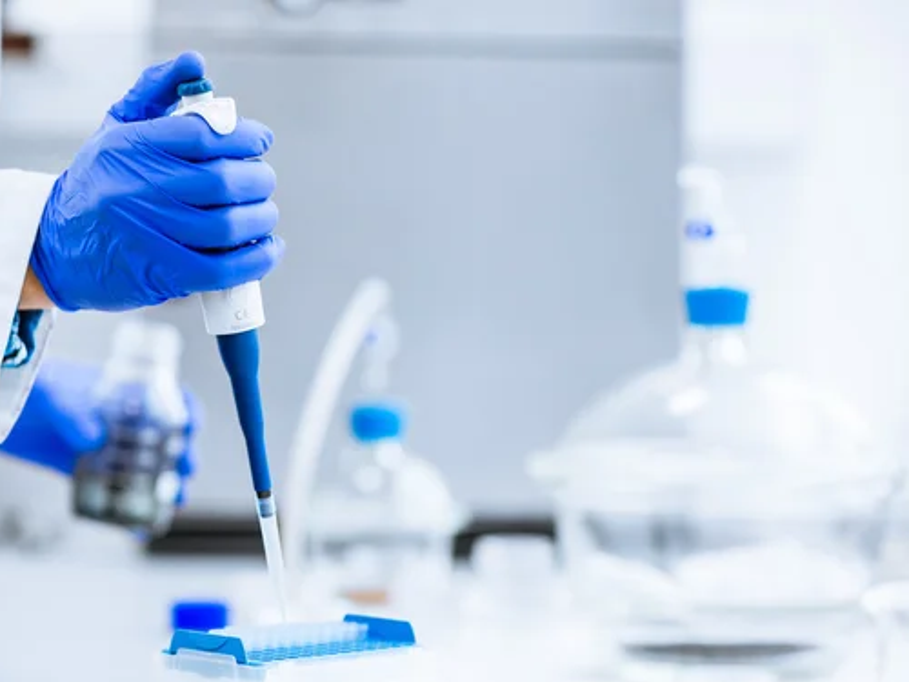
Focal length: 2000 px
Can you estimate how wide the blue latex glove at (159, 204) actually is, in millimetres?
It's about 99 millimetres across.

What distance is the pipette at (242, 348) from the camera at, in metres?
That's 1.010 metres.

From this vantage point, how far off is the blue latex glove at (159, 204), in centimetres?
The depth is 97.6 centimetres.

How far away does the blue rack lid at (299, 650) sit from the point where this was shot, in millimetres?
968 millimetres from the camera.

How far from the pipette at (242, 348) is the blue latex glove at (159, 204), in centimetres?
roughly 8.7 centimetres

